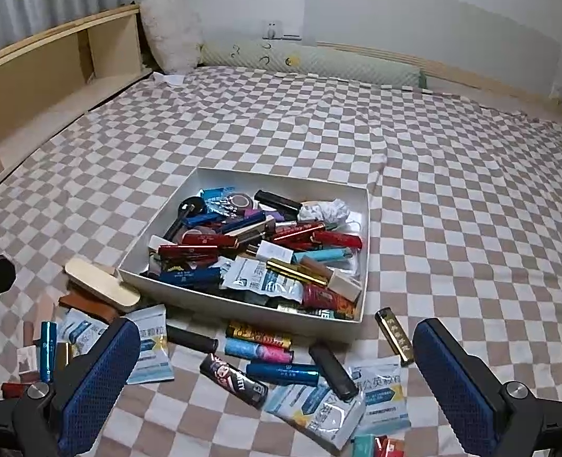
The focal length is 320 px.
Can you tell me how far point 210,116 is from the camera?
2.756ft

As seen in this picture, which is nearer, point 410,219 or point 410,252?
point 410,252

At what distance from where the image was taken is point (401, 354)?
34.5 cm

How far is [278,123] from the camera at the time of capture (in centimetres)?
80.1

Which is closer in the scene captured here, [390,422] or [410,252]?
[390,422]

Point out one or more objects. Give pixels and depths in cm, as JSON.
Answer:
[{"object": "gold-and-black lighter", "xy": [396, 335], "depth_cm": 36.4}]

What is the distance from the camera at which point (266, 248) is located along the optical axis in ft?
1.419

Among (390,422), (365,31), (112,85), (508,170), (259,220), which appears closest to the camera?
(390,422)

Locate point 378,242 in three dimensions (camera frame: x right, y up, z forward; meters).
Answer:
(0.156, -0.023, 0.500)

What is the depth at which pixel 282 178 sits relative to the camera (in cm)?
55.9

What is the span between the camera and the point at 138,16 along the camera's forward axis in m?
0.918

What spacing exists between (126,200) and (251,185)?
0.244m

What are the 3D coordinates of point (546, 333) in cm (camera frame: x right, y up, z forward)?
(40.0, -15.8, 34.6)

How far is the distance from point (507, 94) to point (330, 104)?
2.963ft

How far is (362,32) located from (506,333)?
3.965ft

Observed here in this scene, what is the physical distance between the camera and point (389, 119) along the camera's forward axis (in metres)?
0.865

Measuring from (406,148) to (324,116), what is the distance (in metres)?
0.246

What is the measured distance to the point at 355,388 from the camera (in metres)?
0.302
